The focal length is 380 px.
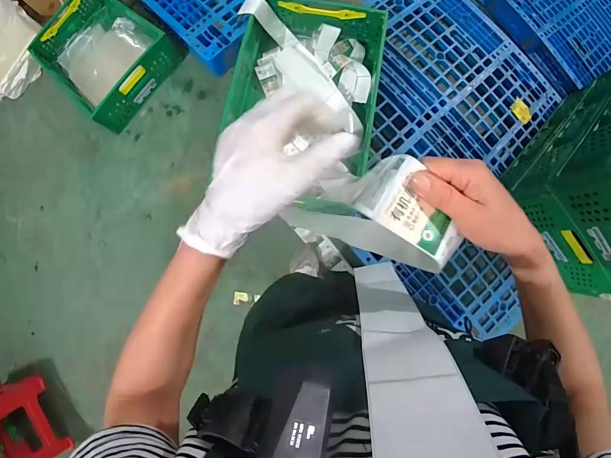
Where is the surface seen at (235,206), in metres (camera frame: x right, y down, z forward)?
(-0.051, -0.016, 0.270)

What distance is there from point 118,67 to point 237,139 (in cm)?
138.5

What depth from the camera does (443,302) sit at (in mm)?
1087

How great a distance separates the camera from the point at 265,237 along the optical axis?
122.6 cm

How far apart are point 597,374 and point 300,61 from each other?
108.6 cm

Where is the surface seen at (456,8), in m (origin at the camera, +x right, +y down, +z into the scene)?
(0.533, -0.775, 1.084)

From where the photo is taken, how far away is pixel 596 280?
73.7 cm

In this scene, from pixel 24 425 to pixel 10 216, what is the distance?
94.6cm

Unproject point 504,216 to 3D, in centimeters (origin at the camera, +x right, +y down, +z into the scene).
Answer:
(15.6, -0.9, 26.6)

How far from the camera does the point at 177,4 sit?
1.135 meters

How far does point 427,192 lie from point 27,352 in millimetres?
1678

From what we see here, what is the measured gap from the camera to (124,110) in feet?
3.926

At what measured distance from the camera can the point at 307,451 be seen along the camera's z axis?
0.155m

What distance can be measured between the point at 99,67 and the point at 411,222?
59.32 inches

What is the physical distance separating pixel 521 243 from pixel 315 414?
8.27 inches

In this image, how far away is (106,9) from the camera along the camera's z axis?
1.230m

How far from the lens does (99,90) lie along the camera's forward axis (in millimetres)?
1260

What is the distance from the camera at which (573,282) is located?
831mm
